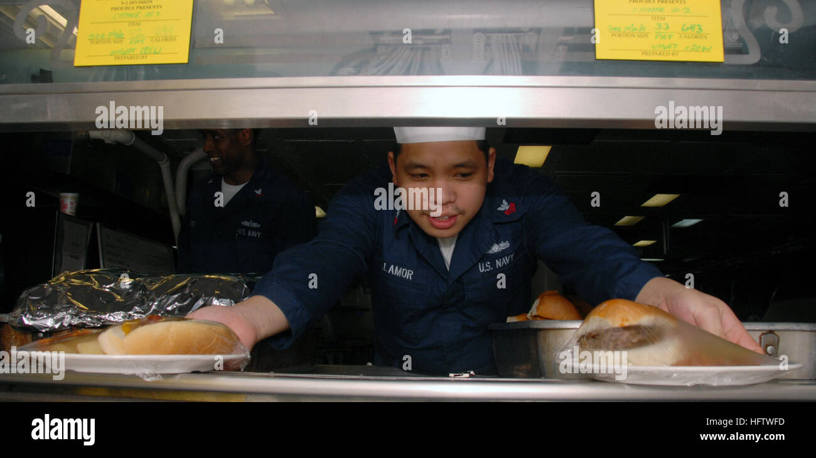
Of the white sailor hat at (437, 134) and the white plate at (698, 374), which has the smaller depth? -> the white plate
What's the z-distance of the metal pipe at (154, 156) from the camera? -> 2.177 meters
What's the physical length of the white plate at (698, 374)? -> 0.192 meters
